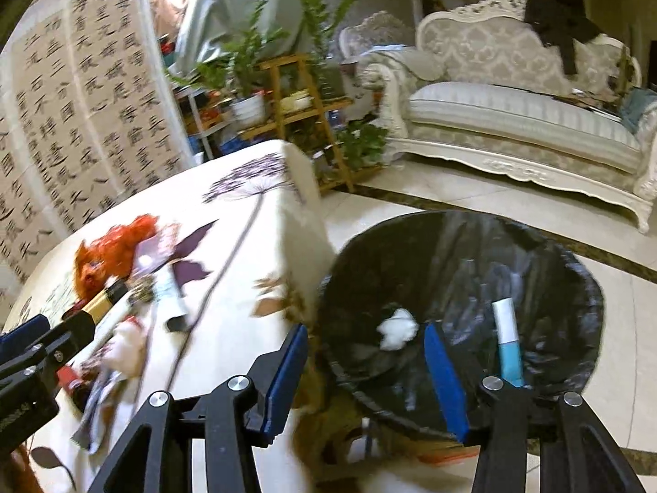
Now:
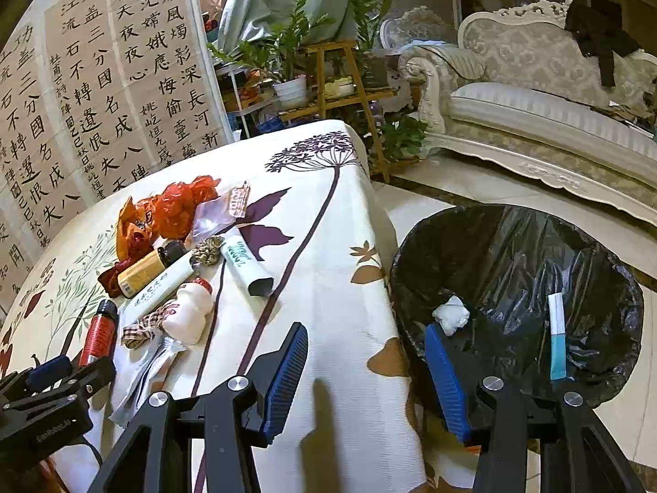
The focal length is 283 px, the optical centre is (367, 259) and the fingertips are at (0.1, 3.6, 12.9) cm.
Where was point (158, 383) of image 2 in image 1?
[108, 407]
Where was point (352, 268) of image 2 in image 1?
[253, 301]
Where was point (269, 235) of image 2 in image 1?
[192, 271]
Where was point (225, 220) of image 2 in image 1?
[159, 257]
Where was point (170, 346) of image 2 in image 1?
[115, 377]
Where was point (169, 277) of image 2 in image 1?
[111, 316]
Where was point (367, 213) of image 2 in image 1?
[281, 241]
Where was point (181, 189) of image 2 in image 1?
[121, 231]
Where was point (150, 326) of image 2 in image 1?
[99, 361]
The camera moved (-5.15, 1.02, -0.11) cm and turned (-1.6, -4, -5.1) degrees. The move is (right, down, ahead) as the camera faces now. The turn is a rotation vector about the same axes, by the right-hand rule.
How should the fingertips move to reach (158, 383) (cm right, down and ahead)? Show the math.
In image 1: (108, 407)
Lens distortion: too large to triangulate
Depth by eye ≈ 12.0 cm
Right of the camera ≈ -12.2 cm
Down from the camera ≈ 7.2 cm
From the fingertips = (right, down, depth) - fingertips = (-12.2, 7.2, 12.0) - (0.1, 3.6, 12.9) = (-12.3, 3.6, -0.9) cm
Between the fingers? no
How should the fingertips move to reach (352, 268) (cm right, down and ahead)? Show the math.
In image 1: (253, 301)
Lens distortion: too large to triangulate
Depth by eye ≈ 17.4 cm
Right of the camera = (x - centre x) * depth / focal length = (352 - 367) * 17.4 / 283 = -0.9 cm
Down from the camera = (y - centre y) * depth / focal length = (268 - 259) * 17.4 / 283 = 0.6 cm
From the fingertips = (right, down, depth) - fingertips = (-0.9, 0.6, 17.4) - (0.1, 3.6, 12.9) = (-1.0, -3.0, 4.5) cm
Between the fingers? no
